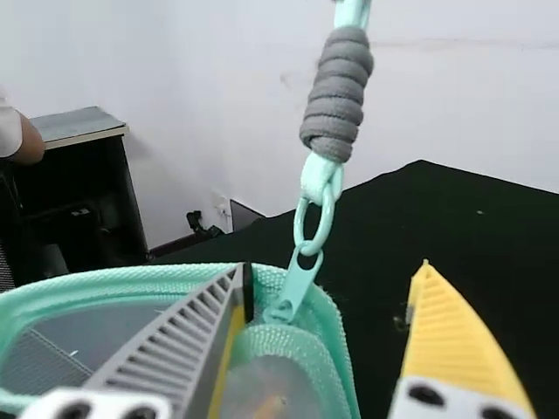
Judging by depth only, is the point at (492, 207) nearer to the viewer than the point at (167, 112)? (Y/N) Y.
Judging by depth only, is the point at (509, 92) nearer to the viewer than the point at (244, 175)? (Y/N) Y.
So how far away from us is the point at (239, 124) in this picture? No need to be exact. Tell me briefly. About 145 centimetres.
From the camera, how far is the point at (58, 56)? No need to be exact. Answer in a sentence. That's 163 centimetres.
